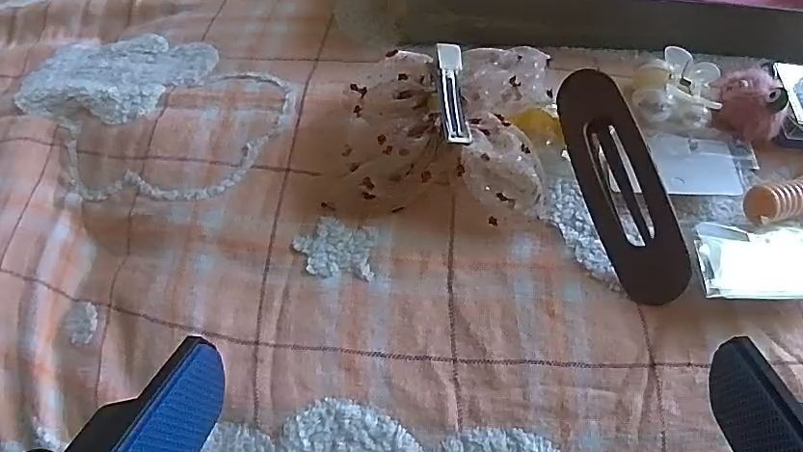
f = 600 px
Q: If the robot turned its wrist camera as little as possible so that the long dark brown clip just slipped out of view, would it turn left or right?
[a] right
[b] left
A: b
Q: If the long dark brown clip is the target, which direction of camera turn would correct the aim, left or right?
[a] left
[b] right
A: b
